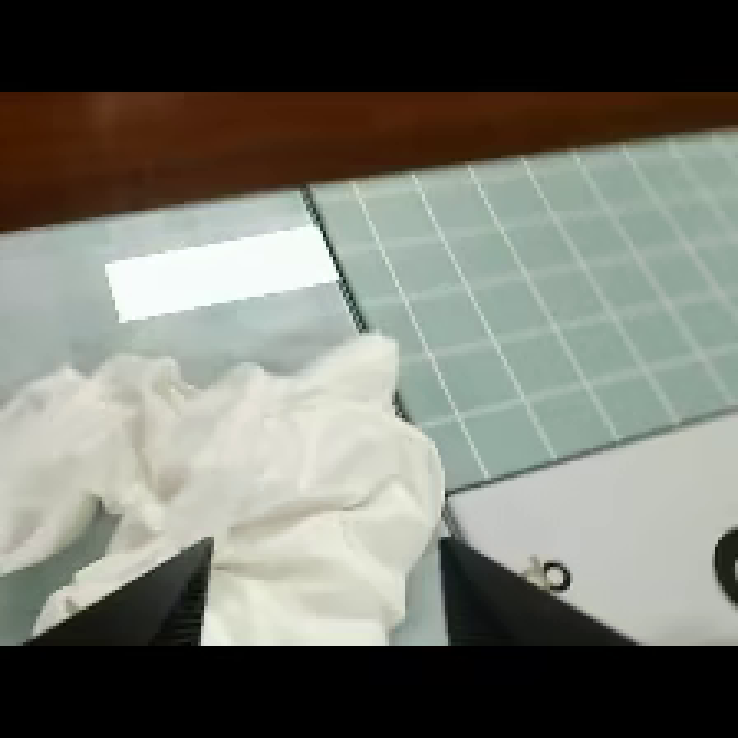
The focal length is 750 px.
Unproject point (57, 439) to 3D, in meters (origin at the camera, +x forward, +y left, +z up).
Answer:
(0.436, 0.151, -0.017)

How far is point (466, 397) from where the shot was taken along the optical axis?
50.9cm

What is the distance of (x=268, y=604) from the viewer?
414 millimetres

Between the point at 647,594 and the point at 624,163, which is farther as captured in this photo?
the point at 624,163

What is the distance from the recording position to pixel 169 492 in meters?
0.436

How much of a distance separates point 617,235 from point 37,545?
0.501 meters

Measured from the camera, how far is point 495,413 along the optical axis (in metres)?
0.507

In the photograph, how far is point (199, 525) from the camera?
1.397 ft

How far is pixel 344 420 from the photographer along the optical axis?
0.472 m

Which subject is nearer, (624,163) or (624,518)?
(624,518)

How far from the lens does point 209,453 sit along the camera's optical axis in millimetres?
441

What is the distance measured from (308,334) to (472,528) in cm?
16.6

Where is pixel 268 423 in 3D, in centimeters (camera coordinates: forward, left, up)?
(46.2, 3.2, -0.8)

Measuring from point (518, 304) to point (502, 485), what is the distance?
0.497 feet

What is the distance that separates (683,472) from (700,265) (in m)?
0.203

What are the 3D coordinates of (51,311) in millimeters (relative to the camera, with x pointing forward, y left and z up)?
(481, 171, 63)

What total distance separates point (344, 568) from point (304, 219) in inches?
10.76

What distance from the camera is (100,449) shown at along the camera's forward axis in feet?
1.433

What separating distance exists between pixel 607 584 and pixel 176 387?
0.291m

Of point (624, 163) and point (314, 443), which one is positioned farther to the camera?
point (624, 163)

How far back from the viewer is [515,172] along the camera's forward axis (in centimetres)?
63.9
